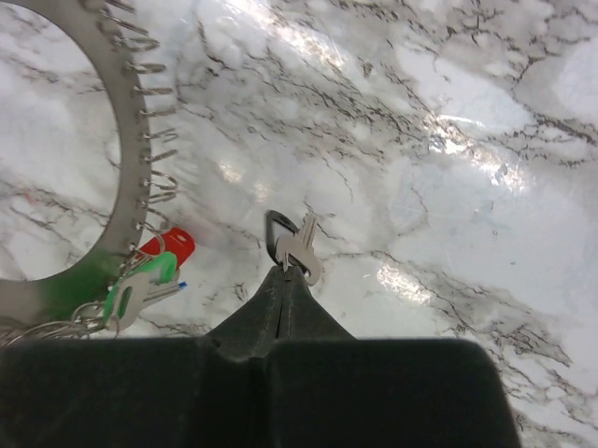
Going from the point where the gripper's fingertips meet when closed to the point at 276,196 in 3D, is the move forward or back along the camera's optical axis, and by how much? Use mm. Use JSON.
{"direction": "forward", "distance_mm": 67}

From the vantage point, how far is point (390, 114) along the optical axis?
0.19m

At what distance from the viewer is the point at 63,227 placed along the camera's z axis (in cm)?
24.5

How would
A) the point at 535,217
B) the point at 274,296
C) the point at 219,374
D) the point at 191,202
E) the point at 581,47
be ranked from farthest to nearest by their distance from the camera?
the point at 191,202
the point at 535,217
the point at 581,47
the point at 274,296
the point at 219,374

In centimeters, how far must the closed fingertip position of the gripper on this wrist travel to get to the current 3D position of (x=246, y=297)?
9.7

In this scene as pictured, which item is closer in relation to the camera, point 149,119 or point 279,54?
point 279,54

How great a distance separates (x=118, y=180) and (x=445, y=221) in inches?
7.82

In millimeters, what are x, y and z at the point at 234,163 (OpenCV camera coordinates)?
(-39, -36, 214)

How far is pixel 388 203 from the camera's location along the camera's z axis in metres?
0.21

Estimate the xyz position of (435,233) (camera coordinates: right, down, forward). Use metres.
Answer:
(0.076, 0.004, 0.207)

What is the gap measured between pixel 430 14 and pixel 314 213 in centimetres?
11.7

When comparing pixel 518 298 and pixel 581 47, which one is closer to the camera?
pixel 581 47

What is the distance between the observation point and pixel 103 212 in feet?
0.78

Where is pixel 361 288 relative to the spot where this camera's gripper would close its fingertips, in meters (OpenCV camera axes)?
(0.042, 0.019, 0.075)

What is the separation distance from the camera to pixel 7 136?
232 mm

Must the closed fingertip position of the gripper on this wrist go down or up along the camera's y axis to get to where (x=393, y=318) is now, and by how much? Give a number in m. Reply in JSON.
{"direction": "down", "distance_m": 0.038}

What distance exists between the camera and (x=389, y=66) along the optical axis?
0.19 meters

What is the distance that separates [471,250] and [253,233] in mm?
127

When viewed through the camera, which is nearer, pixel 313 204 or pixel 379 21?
pixel 379 21

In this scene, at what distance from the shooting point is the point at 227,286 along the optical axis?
0.24 meters

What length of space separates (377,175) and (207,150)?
99 millimetres

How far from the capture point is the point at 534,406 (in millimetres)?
226

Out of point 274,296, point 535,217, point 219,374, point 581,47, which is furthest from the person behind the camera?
point 535,217

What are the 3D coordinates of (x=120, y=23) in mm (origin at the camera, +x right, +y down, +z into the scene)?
(-101, -113, 202)

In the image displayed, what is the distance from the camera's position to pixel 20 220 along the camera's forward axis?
249 millimetres

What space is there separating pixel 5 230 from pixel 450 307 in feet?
0.99

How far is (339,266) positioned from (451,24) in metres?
0.14
